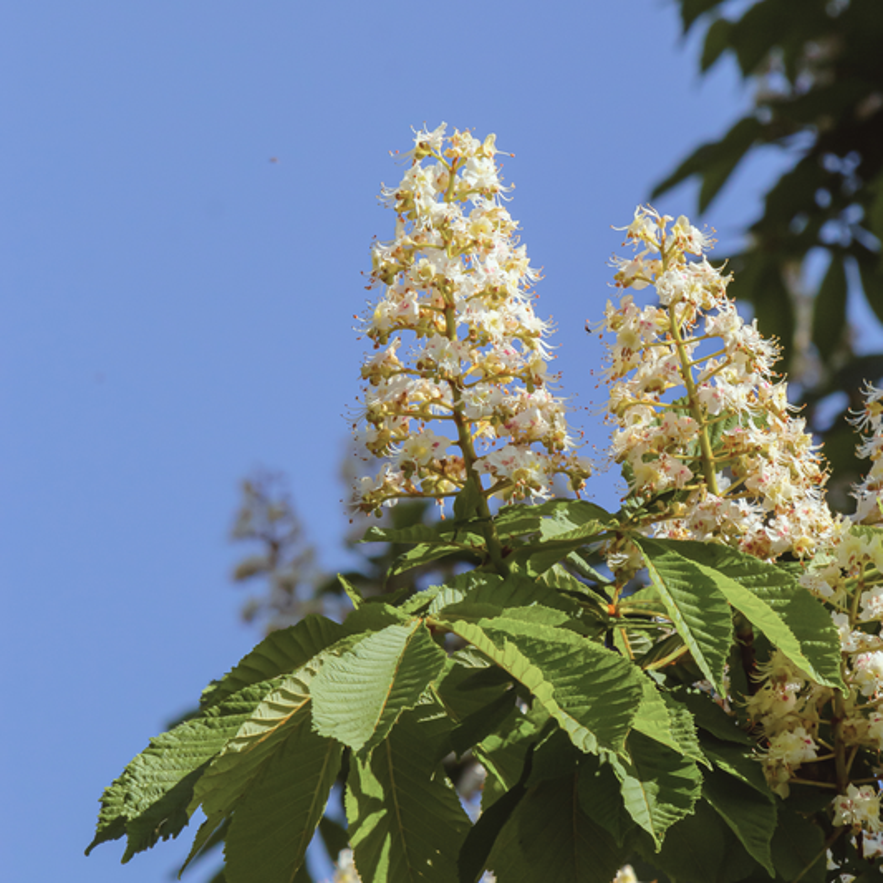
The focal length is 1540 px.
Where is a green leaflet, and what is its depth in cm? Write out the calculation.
Location: (564, 676)
Endpoints: (451, 622), (632, 719)
Apparent span = √((632 − 451)² + (719 − 622)²) = 205 px
Physical span ≈ 11.0 cm
Depth = focal length × physical span ÷ apparent span = 1540 × 11.0 ÷ 205 = 82.6 cm
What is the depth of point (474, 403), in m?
1.073
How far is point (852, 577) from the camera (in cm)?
100.5
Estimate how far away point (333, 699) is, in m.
0.821
